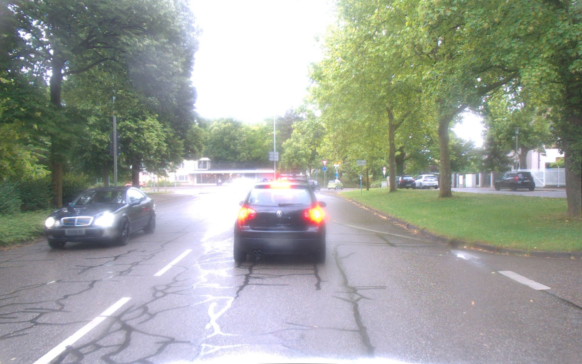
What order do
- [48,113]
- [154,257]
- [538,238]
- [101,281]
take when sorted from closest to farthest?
[101,281] → [154,257] → [538,238] → [48,113]

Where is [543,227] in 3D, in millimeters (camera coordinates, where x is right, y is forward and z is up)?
(6484, 12799, -1205)

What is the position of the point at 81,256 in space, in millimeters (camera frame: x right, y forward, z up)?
(-4455, 10183, -1533)

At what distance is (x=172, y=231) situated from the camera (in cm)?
1471

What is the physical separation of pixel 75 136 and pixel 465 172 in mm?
51612

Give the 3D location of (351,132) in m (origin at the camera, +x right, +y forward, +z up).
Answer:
(4.90, 43.08, 3.93)

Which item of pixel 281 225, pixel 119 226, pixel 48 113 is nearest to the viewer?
pixel 281 225

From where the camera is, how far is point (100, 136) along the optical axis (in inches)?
1449

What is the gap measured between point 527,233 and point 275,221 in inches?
271

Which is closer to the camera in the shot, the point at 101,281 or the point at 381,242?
the point at 101,281

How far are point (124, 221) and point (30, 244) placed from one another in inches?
124

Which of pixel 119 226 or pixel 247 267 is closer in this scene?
pixel 247 267

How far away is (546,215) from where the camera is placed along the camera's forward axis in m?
14.4

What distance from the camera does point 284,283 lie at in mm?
8355

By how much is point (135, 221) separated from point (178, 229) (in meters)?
2.75

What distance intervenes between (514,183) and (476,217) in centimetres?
2549

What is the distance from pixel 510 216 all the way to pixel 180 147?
36.5 metres

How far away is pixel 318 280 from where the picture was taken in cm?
760

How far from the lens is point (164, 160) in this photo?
46.9m

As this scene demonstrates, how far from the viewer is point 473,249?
458 inches

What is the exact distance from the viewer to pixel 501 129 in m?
49.5

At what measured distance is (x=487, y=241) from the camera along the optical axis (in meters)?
11.8

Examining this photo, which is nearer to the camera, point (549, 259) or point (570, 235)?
point (549, 259)
